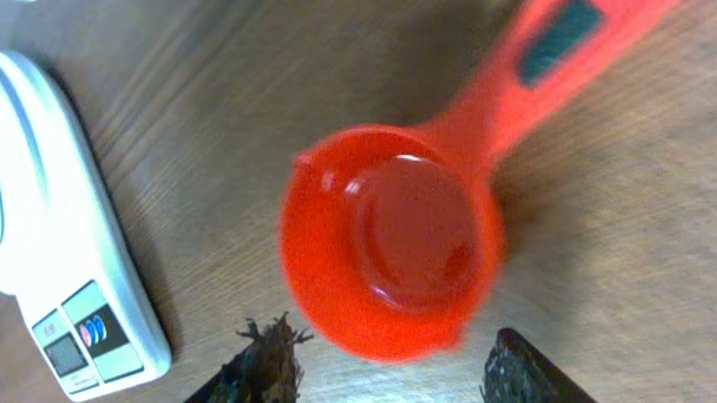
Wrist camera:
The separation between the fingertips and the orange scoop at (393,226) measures 1.8 inches.
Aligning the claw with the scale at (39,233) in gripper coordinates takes 7.8 inches left and 2.2 inches down.
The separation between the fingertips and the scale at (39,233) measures 9.8 inches.
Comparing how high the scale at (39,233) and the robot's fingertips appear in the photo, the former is higher.
